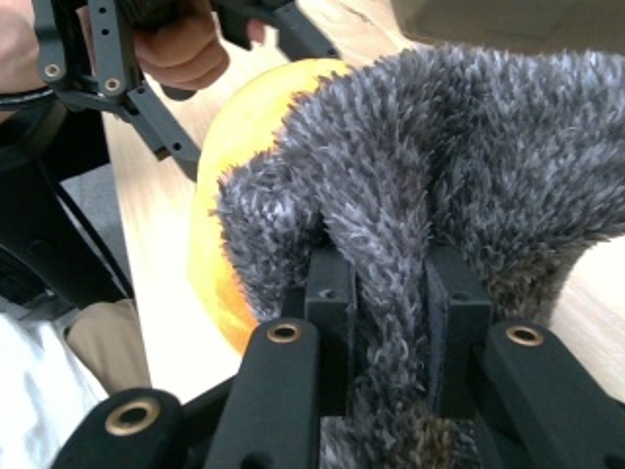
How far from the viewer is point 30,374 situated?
32.2 centimetres

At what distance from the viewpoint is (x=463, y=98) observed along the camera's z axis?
0.278ft

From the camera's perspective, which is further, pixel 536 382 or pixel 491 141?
pixel 491 141

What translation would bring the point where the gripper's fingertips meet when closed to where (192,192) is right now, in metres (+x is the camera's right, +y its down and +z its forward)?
(-0.103, -0.037, 0.206)

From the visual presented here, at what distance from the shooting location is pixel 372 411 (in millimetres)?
81

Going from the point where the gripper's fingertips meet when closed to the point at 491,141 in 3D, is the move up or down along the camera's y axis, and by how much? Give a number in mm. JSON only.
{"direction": "up", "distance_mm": 25}

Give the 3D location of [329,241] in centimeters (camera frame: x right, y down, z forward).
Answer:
(0.4, 0.1, 9.0)

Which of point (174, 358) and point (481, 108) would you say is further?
point (174, 358)

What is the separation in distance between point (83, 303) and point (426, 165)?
56.7cm

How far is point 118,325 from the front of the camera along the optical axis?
14.76 inches

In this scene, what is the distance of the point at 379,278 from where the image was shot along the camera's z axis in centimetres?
8.0

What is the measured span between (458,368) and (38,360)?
14.17 inches

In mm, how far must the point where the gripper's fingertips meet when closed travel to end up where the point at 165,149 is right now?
96

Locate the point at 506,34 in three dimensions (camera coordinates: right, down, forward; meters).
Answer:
(0.136, -0.140, 0.287)

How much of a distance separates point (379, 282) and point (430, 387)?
0.073 feet

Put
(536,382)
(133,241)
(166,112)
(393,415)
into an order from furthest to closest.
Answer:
(133,241) → (166,112) → (393,415) → (536,382)

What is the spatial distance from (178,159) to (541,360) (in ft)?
0.450

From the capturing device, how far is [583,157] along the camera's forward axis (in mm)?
79

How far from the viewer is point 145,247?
0.982 feet

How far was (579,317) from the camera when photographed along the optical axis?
6.93 inches

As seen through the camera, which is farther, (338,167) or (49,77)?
(49,77)

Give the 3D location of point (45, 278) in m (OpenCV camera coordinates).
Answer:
(-0.310, 0.051, 0.511)

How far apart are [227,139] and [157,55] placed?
0.113 meters

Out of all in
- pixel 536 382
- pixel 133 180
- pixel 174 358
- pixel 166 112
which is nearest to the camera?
pixel 536 382

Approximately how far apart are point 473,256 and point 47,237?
494 millimetres

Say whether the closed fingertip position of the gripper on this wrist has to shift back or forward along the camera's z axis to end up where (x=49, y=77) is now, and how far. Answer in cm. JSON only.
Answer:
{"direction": "forward", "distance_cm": 5.6}

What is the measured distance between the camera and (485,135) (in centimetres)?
8.5
